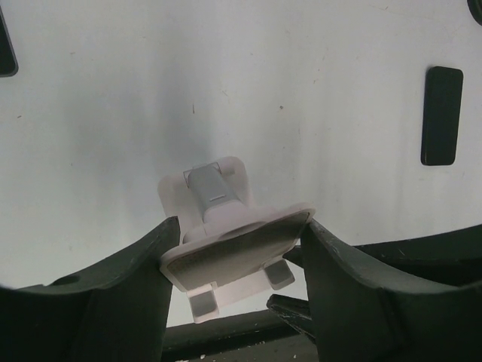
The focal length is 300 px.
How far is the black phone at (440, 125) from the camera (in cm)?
45.0
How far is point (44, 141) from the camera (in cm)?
25.9
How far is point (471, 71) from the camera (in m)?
0.47
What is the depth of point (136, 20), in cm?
27.9
